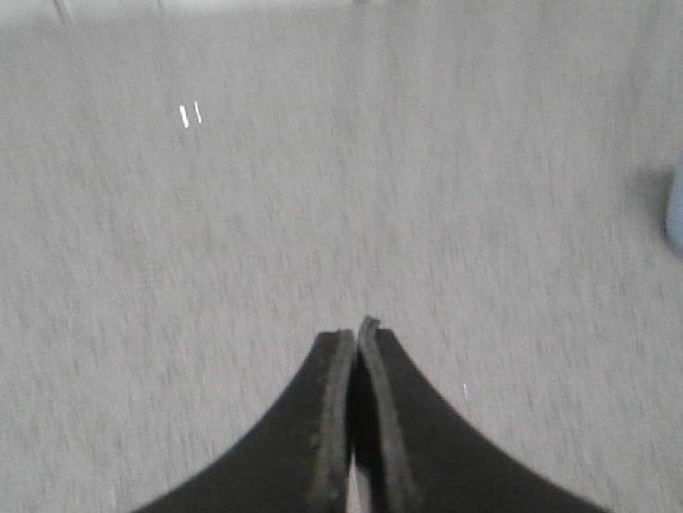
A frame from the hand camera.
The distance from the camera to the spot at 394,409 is 9 cm.
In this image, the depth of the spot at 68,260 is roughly 37 cm.
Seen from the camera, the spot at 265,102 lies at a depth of 49 cm.
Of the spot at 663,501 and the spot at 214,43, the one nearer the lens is the spot at 663,501.
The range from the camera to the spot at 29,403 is 31 cm.
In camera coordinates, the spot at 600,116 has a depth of 47 cm.
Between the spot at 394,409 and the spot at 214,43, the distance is 54 cm.
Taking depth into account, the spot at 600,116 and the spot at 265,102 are 28 cm apart.
